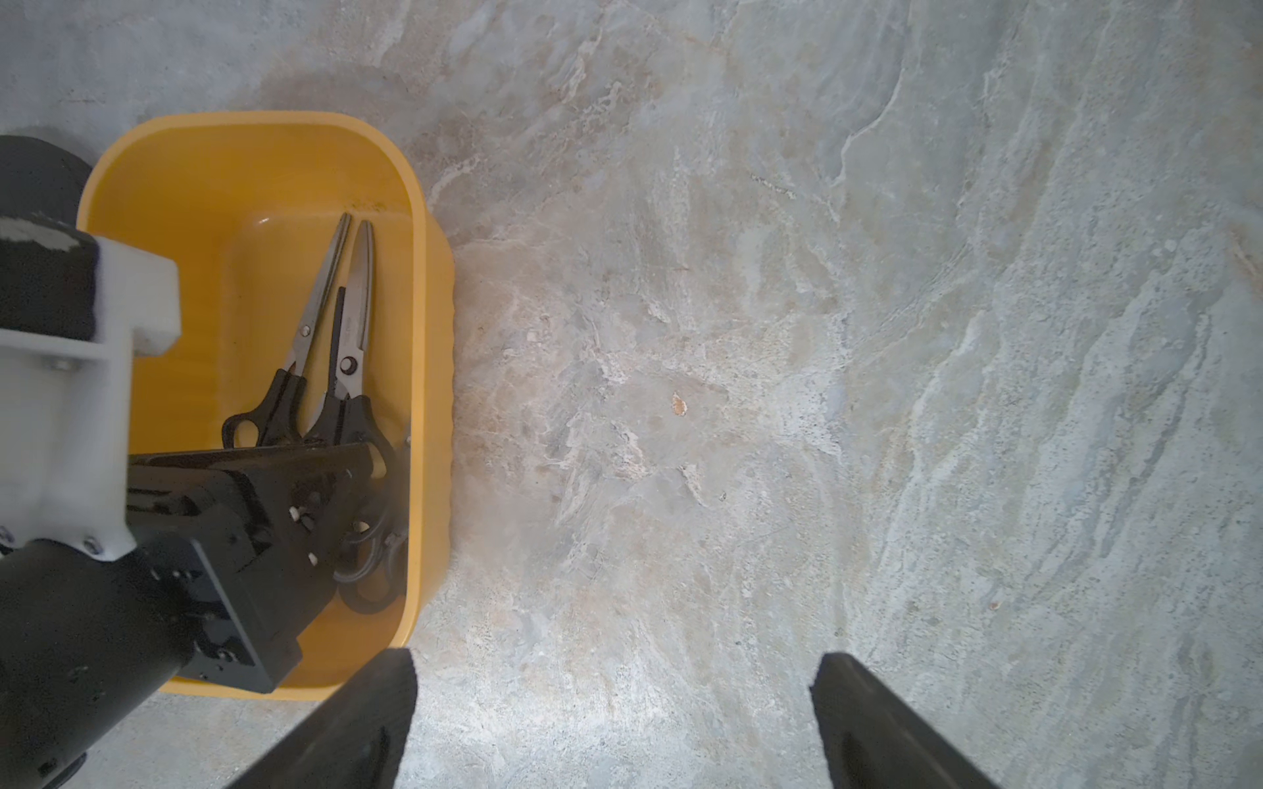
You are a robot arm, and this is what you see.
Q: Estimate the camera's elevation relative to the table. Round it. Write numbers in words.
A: ten inches
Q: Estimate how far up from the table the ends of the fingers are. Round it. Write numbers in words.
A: six inches
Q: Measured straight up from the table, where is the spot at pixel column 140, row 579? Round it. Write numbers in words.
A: five inches
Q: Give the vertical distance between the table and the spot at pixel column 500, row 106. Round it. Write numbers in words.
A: zero inches
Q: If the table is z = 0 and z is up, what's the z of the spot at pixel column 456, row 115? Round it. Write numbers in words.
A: zero inches
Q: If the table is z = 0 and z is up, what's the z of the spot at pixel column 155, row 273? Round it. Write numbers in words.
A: four inches
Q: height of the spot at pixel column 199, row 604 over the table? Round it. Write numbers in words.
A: four inches
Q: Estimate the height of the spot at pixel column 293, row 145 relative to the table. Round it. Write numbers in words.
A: two inches
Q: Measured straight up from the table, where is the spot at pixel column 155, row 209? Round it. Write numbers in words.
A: two inches
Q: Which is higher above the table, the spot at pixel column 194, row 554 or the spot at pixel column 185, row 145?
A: the spot at pixel column 194, row 554
